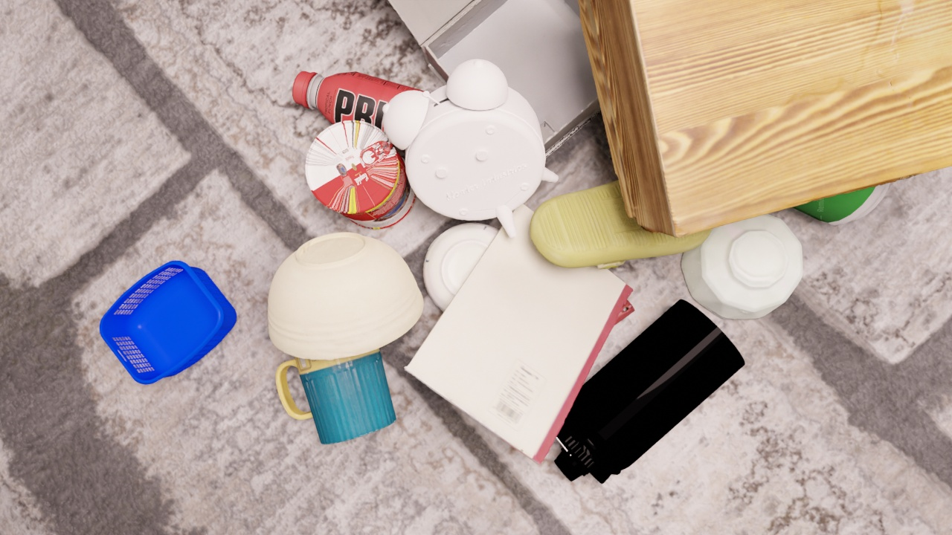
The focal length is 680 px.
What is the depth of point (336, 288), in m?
0.608
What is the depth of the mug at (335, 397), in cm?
68.7
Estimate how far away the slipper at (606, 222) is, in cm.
67.0
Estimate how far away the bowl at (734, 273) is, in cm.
67.6
